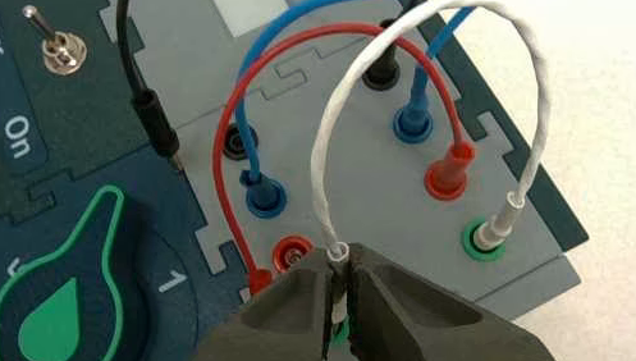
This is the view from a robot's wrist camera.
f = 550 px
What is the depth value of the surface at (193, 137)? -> about 194 millimeters
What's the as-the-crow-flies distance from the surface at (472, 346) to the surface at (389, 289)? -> about 25 millimeters
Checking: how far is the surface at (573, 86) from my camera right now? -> about 285 millimeters
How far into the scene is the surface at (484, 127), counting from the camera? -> about 190 millimeters
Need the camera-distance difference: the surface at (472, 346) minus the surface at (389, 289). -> about -23 millimeters
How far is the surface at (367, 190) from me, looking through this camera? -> about 185 millimeters
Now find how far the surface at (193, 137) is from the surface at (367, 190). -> about 65 millimeters
